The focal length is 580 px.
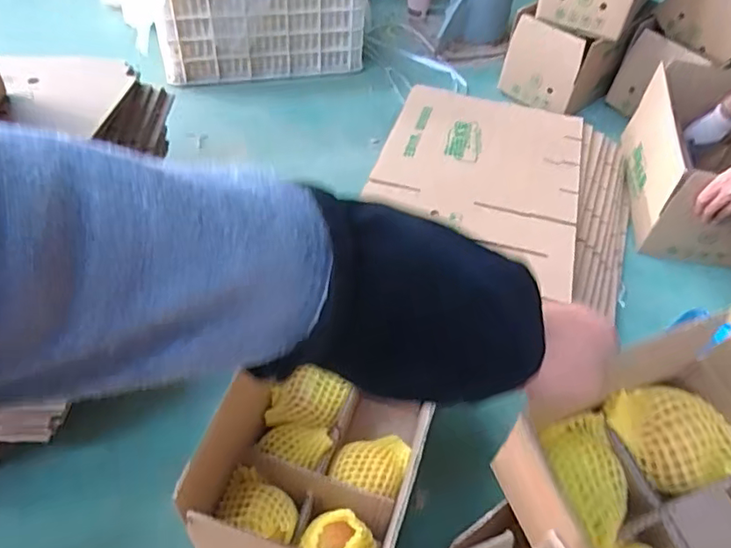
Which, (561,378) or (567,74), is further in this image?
(567,74)

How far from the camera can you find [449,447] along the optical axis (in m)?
0.765

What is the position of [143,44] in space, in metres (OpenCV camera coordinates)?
(-0.560, -0.580, 1.473)

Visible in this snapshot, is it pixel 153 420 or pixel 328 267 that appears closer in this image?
pixel 328 267

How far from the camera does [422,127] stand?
3.824ft

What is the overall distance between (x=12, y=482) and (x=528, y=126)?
3.523 feet

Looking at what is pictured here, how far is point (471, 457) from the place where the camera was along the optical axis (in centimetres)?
73.8

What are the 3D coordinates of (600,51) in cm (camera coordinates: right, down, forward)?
(52.6, -49.8, 128.8)

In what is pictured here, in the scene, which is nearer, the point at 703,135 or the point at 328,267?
the point at 328,267

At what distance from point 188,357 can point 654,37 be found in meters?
1.402

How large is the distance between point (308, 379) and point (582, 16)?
1.052 m

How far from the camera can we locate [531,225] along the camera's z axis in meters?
0.960

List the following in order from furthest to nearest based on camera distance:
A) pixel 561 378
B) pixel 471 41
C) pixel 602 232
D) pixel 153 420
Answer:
pixel 471 41
pixel 602 232
pixel 153 420
pixel 561 378

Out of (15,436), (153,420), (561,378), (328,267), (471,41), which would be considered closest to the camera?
(328,267)

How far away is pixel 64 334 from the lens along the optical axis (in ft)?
0.673

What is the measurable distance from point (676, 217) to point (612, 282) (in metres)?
0.165

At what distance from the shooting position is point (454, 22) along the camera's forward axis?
1.548 metres

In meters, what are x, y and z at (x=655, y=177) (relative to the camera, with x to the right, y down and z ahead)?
(0.551, -0.182, 1.089)

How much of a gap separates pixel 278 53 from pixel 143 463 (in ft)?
3.404

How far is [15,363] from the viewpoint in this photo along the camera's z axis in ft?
0.664

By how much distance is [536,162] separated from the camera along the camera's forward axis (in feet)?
3.616

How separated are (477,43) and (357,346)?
5.121 ft

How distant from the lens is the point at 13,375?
209 mm
